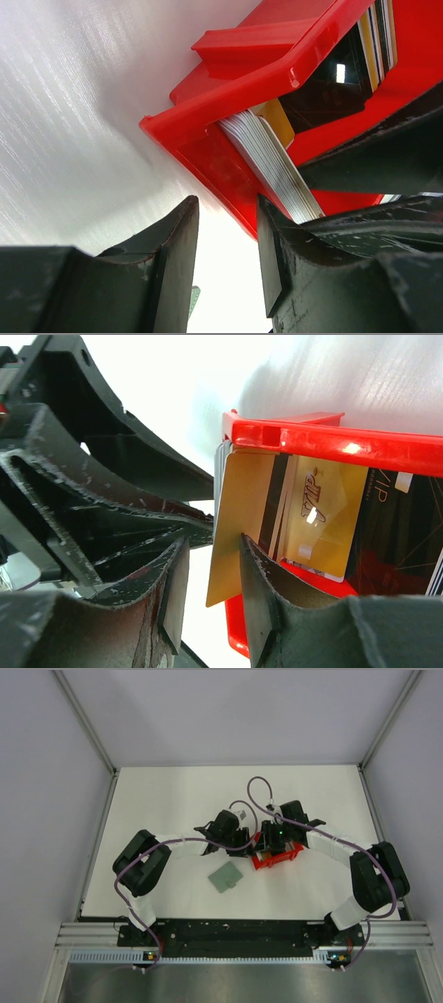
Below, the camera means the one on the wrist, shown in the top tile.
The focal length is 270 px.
**Question:** distance from camera to the red bin at x=235, y=49? A rough figure will do.
**Answer:** Approximately 107 mm.

**Question:** distance from camera to point x=10, y=194? A rough figure will do.
**Answer:** Approximately 111 mm.

**Question:** distance from camera to point x=78, y=226? A rough figure will do.
**Answer:** Approximately 132 mm.

**Question:** distance from camera to point x=295, y=279? A rough figure will do.
**Answer:** Approximately 61 mm.

**Question:** distance from camera to point x=168, y=106? A rough figure will do.
**Answer:** Approximately 142 mm.

**Question:** distance from camera to point x=364, y=139? A rough figure will do.
**Answer:** Approximately 112 mm.

